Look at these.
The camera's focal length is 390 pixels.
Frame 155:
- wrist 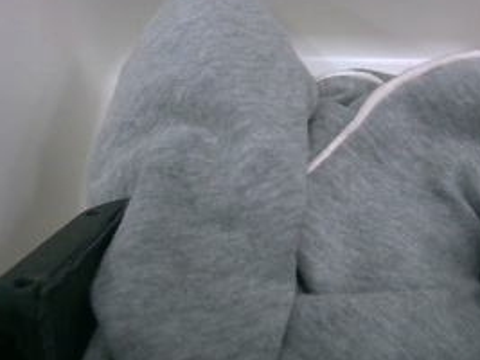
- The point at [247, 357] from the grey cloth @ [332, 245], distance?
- 0.029 meters.
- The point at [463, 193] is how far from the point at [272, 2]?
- 0.140 meters.
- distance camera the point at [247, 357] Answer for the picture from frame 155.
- 0.071 meters.
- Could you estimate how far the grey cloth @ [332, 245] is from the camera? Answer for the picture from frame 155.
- 0.084 meters.
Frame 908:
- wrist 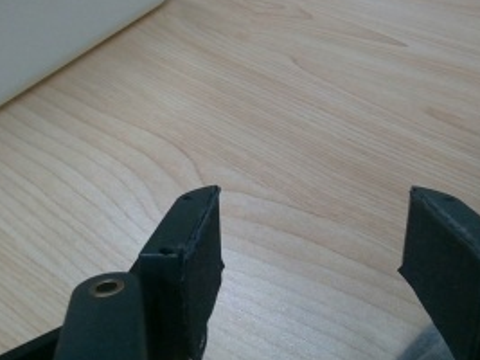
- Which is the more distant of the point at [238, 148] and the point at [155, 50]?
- The point at [155, 50].
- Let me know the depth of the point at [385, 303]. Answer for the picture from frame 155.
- 0.077 meters.
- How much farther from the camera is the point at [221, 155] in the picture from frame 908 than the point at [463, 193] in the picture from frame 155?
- 0.119 meters.
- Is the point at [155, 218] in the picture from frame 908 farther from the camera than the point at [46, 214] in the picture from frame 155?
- Yes.
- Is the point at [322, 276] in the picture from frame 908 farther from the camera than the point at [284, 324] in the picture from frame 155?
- Yes.
